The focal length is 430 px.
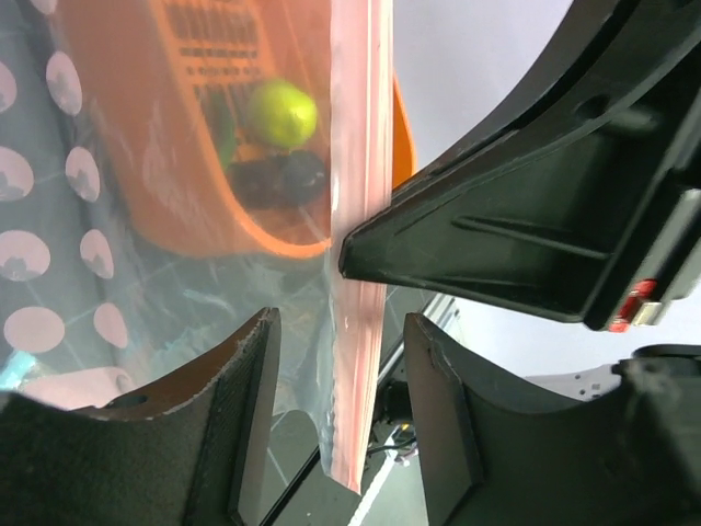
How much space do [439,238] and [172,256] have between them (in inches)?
12.96

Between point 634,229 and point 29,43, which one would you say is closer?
point 634,229

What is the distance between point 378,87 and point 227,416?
0.093 meters

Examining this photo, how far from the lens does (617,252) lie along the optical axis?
12.8 centimetres

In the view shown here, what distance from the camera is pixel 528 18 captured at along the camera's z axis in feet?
2.002

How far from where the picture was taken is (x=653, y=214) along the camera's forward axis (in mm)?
122

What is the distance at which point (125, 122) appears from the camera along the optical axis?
37.5cm

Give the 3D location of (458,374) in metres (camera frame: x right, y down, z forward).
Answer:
(0.022, 0.022, 0.088)

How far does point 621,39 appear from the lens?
118 millimetres

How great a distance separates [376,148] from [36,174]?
0.329 metres

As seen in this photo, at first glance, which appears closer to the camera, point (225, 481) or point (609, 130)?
point (225, 481)

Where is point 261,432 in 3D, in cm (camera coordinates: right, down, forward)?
(-2.4, 4.4, 11.4)

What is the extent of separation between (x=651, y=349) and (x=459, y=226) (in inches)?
16.10

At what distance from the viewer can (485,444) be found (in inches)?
2.49

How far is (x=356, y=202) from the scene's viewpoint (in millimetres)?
130

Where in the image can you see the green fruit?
[282,112]

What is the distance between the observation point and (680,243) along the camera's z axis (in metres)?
0.126

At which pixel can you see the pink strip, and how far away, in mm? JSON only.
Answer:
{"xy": [357, 329], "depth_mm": 144}
